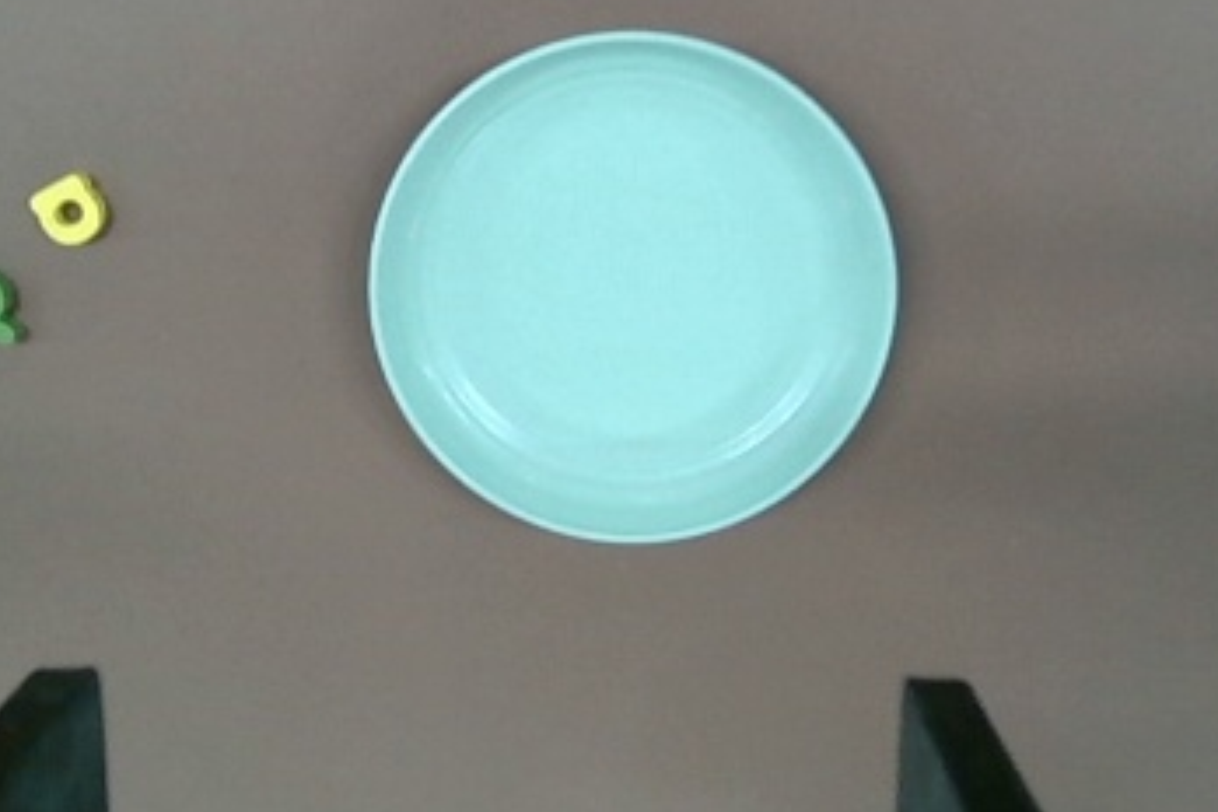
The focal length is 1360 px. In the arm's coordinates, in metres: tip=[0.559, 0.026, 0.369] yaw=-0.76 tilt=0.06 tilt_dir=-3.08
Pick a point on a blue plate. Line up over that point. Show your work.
Blue plate: pixel (631, 253)
Spot straight below the gripper: (608, 215)
Error right in the image ≈ 0.009 m
Error up in the image ≈ -0.015 m
Image right, in the arm's axes = (cos(yaw), sin(yaw)) = (cos(-0.76), sin(-0.76)) = (0.725, -0.689)
Image up, in the arm's axes = (-sin(yaw), cos(yaw)) = (0.689, 0.725)
Move = error right × image right + error up × image up = 0.009 × (0.725, -0.689) + (-0.015) × (0.689, 0.725) = (-0.004, -0.017) m
Goal = tip + move = (0.559, 0.026) + (-0.004, -0.017) = (0.555, 0.009) m
Distance to move = √((-0.004)² + (-0.017)²) = 0.017 m
Already lined up (within 0.02 m)? 0.017 < 0.02, so yes
